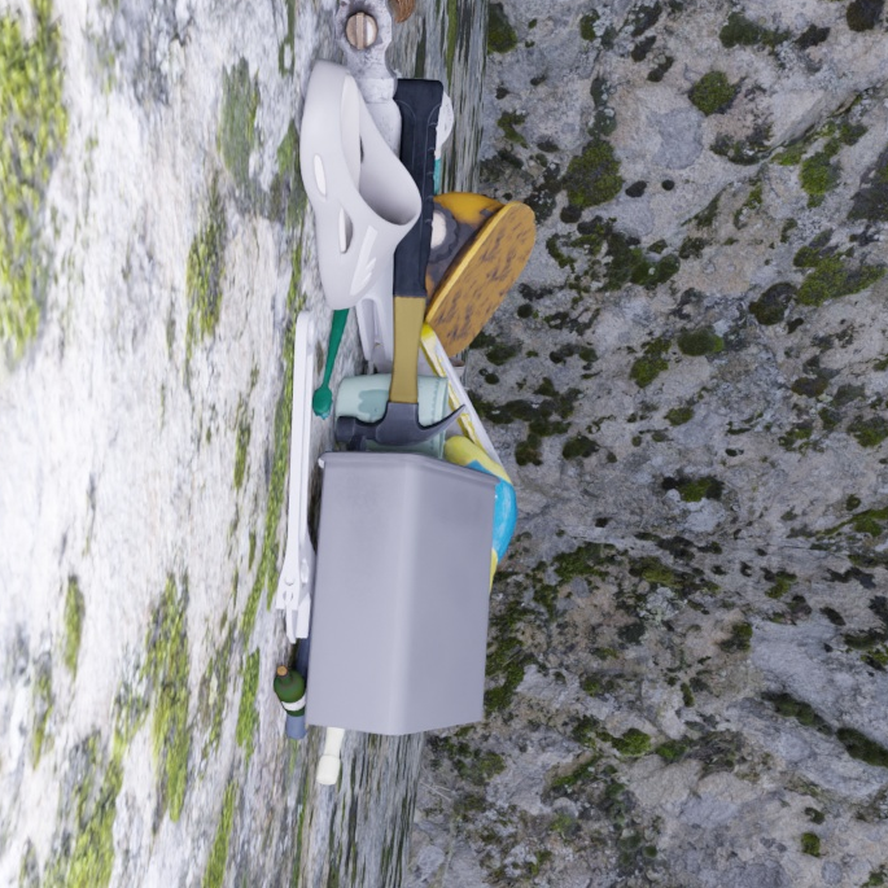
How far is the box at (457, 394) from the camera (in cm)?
132.1
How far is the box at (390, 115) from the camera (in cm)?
117.0
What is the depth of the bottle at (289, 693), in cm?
96.8
